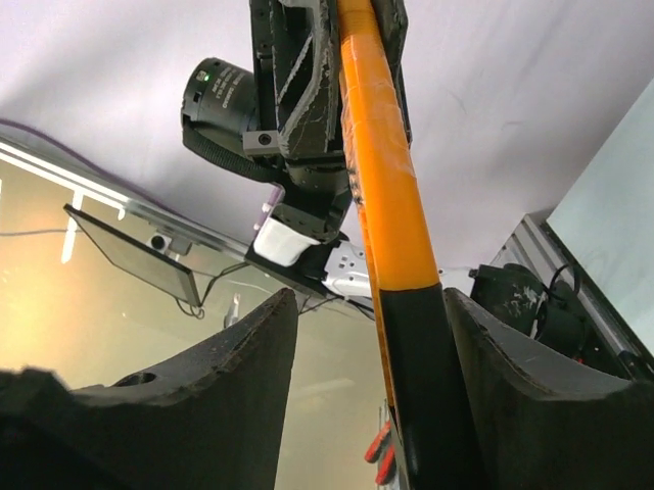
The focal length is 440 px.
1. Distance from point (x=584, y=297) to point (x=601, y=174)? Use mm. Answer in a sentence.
The actual distance between point (x=601, y=174) and point (x=584, y=297) is close to 206 millimeters.
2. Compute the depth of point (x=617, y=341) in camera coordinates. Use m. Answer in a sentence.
From the viewpoint of this photo, point (x=617, y=341) is 0.441 meters away.
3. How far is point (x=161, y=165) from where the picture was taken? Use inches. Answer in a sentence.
Looking through the camera, point (x=161, y=165) is about 31.5 inches away.
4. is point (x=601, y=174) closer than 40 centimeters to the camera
No.
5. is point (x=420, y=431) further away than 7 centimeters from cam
Yes.
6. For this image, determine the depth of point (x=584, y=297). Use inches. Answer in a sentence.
The distance between the lens and point (x=584, y=297) is 20.3 inches.
